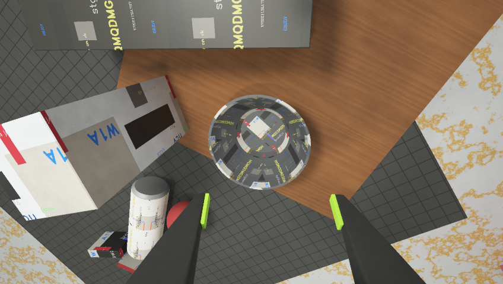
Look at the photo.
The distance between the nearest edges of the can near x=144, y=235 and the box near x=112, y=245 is 1.1 centimeters.
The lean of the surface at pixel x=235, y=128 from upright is 35 degrees.
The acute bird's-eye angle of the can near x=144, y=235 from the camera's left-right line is 75 degrees.
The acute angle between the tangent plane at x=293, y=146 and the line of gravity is 33 degrees.
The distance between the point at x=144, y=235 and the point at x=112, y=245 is 9.5 centimeters.
